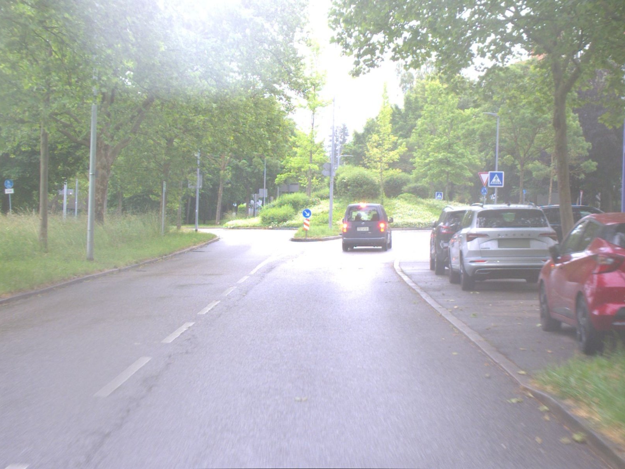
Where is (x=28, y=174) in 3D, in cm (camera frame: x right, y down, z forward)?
(-1305, -272, 6137)

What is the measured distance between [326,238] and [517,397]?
1989 inches

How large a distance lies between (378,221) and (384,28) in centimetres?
2419

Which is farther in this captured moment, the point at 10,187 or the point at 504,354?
the point at 10,187

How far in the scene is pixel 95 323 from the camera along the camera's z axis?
17.8 m

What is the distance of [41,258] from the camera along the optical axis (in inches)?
1197

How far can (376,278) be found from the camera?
94.4 feet

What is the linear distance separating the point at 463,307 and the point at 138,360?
7399 millimetres

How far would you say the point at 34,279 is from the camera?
82.8 feet

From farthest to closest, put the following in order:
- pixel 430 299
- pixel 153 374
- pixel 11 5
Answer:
pixel 11 5 → pixel 430 299 → pixel 153 374

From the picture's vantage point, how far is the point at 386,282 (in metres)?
27.2

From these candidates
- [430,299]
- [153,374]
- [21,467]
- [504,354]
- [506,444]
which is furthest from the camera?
[430,299]

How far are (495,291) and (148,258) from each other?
15.9m

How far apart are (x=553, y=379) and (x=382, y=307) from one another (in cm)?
939

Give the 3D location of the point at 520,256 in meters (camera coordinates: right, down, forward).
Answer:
(3.74, 0.39, 24.04)

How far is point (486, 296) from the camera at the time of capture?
22.6 meters

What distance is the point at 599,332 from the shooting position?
13385 millimetres

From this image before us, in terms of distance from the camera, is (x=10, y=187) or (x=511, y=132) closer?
(x=10, y=187)

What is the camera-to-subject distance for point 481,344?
15.0m

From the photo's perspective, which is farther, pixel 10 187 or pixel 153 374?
pixel 10 187

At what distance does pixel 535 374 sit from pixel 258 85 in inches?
1639

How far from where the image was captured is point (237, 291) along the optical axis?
2467 cm

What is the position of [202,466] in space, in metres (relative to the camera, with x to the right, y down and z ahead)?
(-0.65, 1.36, 7.93)
